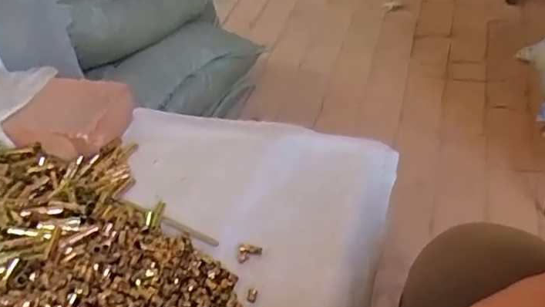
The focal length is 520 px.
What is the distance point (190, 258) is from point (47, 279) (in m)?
0.130

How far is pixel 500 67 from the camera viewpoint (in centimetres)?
155.3

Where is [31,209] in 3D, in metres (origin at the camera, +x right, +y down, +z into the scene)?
(-0.242, 0.056, 0.528)

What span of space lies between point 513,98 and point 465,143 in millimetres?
259

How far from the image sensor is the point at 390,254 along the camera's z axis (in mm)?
1155

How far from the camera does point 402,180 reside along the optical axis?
1.267 m

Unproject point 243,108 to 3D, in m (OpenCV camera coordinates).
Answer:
(-0.091, -0.144, 1.675)

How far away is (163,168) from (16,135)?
0.189 meters

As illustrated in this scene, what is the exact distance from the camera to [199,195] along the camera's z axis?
583 millimetres

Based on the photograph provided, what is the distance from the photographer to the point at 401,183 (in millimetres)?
1264

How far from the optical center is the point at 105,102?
0.658 meters

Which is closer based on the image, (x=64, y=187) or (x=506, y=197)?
(x=64, y=187)

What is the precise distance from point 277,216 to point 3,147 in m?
0.353

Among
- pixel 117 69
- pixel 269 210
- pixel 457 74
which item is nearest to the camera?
pixel 269 210

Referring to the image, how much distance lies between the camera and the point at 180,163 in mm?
622

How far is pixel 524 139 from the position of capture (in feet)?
4.569

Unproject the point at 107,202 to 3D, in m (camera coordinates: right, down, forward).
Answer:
(-0.185, 0.055, 0.591)

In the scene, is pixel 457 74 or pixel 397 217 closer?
pixel 397 217

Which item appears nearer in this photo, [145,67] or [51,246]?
[51,246]

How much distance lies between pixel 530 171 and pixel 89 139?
109.8 centimetres

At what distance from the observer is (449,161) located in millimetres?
1334

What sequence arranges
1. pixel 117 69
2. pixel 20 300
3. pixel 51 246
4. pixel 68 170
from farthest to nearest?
pixel 117 69 > pixel 68 170 > pixel 51 246 > pixel 20 300

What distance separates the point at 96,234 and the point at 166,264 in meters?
0.083
